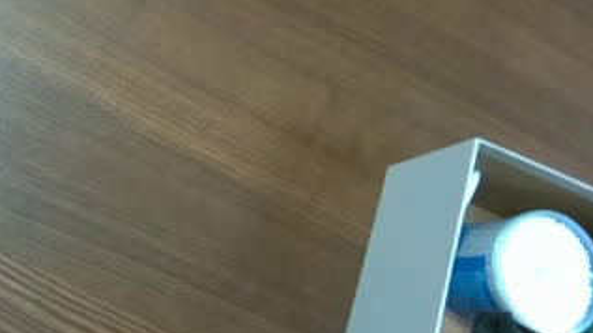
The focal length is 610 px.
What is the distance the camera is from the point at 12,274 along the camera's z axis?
37.5 centimetres

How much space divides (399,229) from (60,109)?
25.2 cm

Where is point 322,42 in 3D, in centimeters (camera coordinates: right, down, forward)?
(1.9, -10.1, 49.8)

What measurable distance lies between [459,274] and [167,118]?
23.3 cm

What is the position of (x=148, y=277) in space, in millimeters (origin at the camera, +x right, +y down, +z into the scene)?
(-101, 76, 410)

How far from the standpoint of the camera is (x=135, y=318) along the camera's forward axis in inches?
15.80

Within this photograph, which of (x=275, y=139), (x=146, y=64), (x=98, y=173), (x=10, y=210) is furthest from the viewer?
(x=275, y=139)

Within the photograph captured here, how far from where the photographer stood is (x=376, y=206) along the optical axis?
0.488m

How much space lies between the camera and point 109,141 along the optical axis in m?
0.416

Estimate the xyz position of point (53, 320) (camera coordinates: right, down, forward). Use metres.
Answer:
(-0.158, 0.101, 0.380)

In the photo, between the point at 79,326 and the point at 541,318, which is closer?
the point at 79,326

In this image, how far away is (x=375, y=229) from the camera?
48.0cm

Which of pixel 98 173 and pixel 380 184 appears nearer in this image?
pixel 98 173

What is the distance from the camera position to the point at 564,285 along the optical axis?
436mm

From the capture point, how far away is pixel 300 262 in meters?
0.455

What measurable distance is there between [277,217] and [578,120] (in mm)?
295

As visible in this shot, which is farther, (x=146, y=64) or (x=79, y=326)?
(x=146, y=64)

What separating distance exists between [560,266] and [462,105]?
0.510 ft

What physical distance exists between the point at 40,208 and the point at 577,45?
489 mm

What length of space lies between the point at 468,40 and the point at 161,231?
0.315 m

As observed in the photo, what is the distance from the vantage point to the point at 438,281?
0.386 meters

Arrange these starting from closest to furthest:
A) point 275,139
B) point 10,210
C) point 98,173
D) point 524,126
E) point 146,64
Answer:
point 10,210
point 98,173
point 146,64
point 275,139
point 524,126

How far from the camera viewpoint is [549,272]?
43.5 cm
